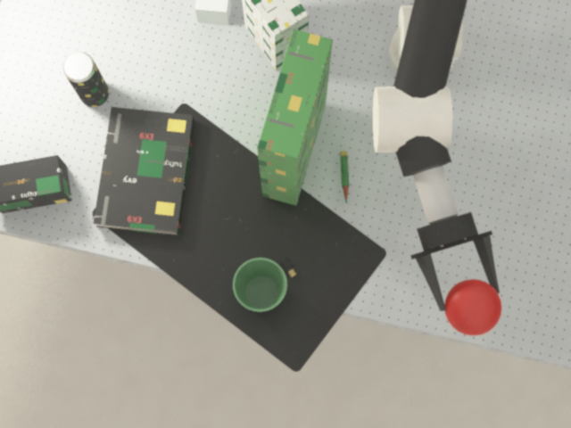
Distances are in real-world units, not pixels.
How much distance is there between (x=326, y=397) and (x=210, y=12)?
99.1 cm

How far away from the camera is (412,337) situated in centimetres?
228.4

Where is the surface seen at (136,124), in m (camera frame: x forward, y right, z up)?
(1.666, -0.257, 0.154)

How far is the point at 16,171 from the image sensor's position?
5.270ft

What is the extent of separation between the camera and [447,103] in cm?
126.1

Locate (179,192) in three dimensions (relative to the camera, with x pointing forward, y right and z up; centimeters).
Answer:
(163.9, -17.9, 3.7)

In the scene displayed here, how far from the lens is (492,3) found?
5.715ft

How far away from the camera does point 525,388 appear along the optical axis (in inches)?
88.89

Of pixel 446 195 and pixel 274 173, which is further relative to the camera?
pixel 274 173

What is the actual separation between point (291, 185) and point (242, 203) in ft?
0.506

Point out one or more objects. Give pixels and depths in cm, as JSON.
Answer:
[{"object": "marker", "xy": [344, 173], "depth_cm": 166.2}]

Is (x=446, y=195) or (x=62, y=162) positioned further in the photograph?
(x=62, y=162)

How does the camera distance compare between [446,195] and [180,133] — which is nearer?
[446,195]

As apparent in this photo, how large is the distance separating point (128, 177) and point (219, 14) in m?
0.329

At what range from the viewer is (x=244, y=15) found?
1.679m

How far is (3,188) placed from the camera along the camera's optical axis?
160.0cm

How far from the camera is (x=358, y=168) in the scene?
1677 millimetres

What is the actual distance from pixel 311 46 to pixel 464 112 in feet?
1.332
